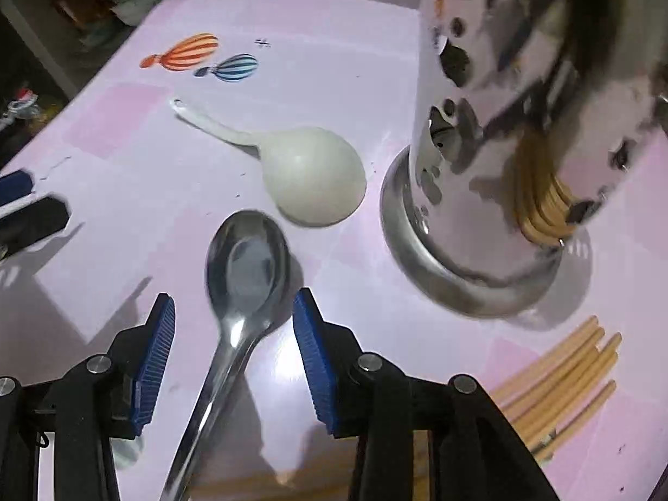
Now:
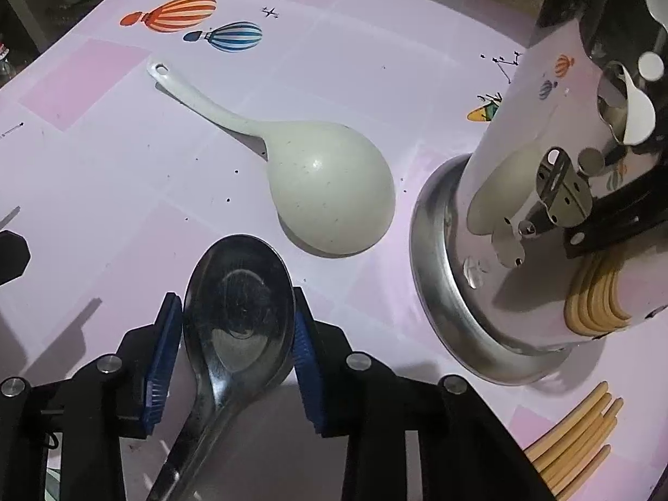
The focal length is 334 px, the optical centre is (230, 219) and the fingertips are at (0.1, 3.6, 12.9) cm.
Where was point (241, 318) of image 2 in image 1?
[249, 273]
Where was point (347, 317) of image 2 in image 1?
[333, 270]
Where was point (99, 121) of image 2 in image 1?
[132, 150]
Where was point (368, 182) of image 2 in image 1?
[342, 168]
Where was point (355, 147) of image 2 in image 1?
[331, 143]
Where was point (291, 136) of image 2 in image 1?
[280, 141]
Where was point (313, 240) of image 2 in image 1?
[302, 216]
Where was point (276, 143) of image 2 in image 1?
[267, 148]
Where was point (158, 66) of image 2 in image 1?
[176, 101]
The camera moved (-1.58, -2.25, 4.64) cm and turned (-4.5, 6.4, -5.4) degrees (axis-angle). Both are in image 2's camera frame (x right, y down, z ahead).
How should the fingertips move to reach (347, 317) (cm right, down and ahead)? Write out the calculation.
Match in image 1: (333, 270)
Lens distortion: small
Without the rotation = (333, 270) rotated by (4.5, -6.4, 5.4) degrees = (289, 250)
Parallax in y = 250 - 317 = -67 px
Pixels from centre = 250 - 219 = 31 px
Depth = (focal length · move down - pixels from centre · move ahead) / parallax = (334 · (-2.25) - 31 · 4.64) / (-67) = (-751.5 - 143.84) / (-67) = -895.34 / (-67) = 13.4 cm
Right of the camera ≈ 5.1 cm
Down from the camera ≈ 4.2 cm
From the fingertips = (right, down, depth) - fingertips = (5.1, 4.2, 13.4) - (0.1, 3.6, 12.9) = (5.0, 0.6, 0.5) cm
Between the fingers? maybe
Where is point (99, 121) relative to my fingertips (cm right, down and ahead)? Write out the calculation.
Match in image 1: (132, 150)
Lens distortion: too large to triangulate
Depth by eye ≈ 20.8 cm
Right of the camera ≈ -8.9 cm
Down from the camera ≈ -6.7 cm
From the fingertips = (right, down, depth) - fingertips = (-8.9, -6.7, 20.8) - (0.1, 3.6, 12.9) = (-9.0, -10.3, 7.9) cm
Between the fingers? no
